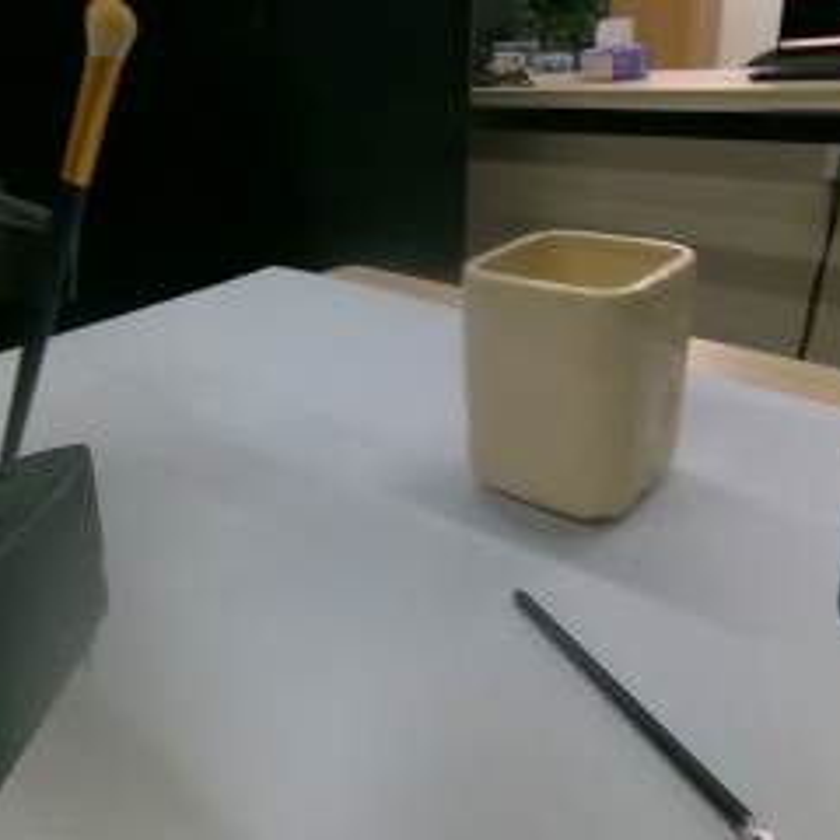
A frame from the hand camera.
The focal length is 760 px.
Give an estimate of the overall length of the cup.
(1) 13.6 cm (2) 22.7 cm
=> 1
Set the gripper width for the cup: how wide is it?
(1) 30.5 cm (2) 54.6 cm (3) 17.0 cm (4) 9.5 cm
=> 4
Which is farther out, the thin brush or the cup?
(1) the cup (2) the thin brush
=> 1
